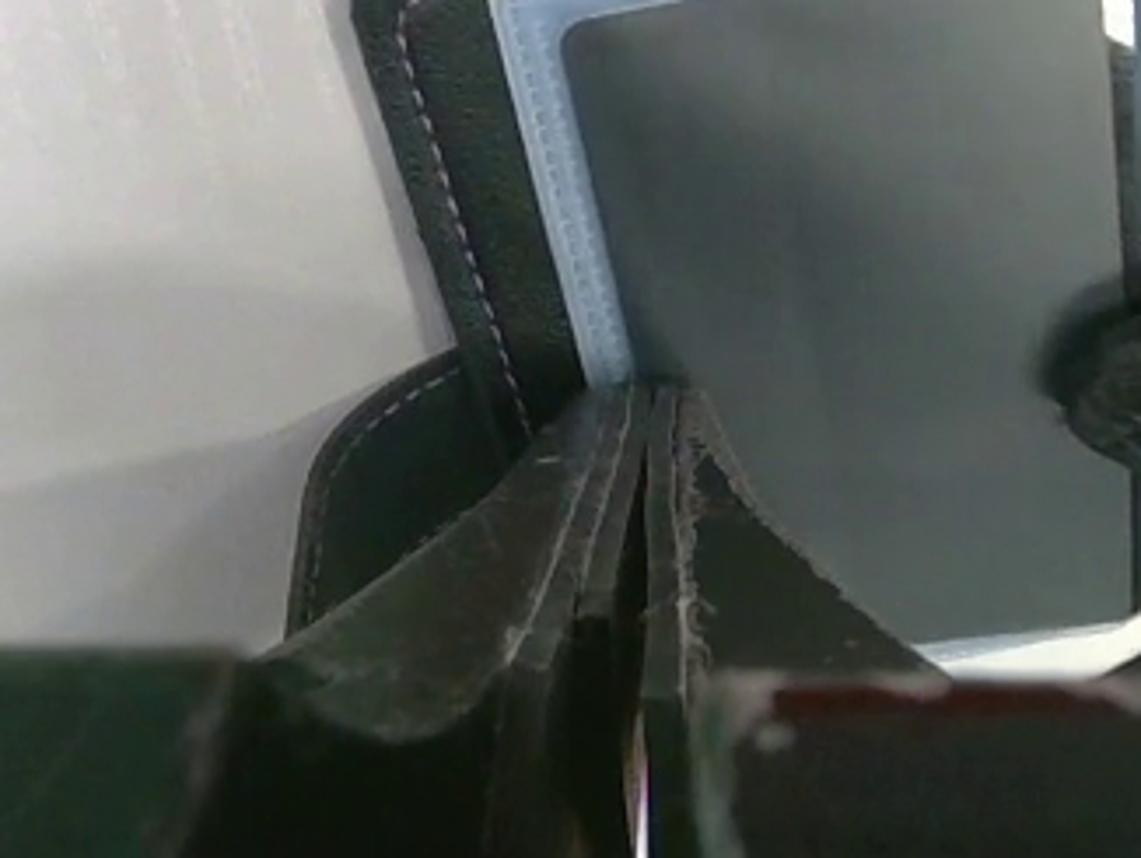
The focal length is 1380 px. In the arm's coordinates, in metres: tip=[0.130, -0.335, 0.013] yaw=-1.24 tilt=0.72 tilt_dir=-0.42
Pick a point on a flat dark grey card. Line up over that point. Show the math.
Flat dark grey card: at (845, 243)
Going straight down, the gripper lands at: (622, 384)
Error right in the image ≈ 0.017 m
Error up in the image ≈ 0.019 m
Image right, in the arm's axes = (cos(yaw), sin(yaw)) = (cos(-1.24), sin(-1.24)) = (0.325, -0.946)
Image up, in the arm's axes = (-sin(yaw), cos(yaw)) = (0.946, 0.325)
Move = error right × image right + error up × image up = 0.017 × (0.325, -0.946) + 0.019 × (0.946, 0.325) = (0.023, -0.010) m
Target = tip + move = (0.130, -0.335) + (0.023, -0.010) = (0.153, -0.345) m
Distance to move = √(0.023² + (-0.010)²) = 0.025 m
Lined up before the move (within 0.02 m)? 0.025 ≥ 0.02, so no
